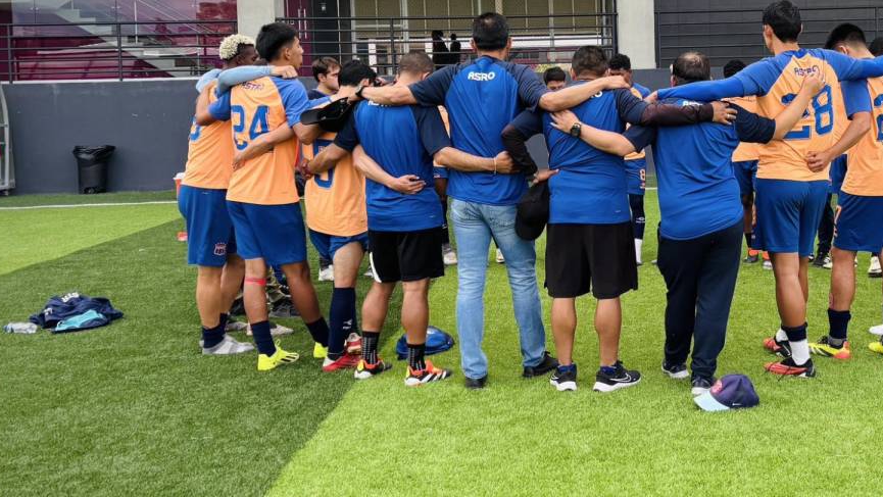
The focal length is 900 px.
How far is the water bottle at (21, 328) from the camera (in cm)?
662.5
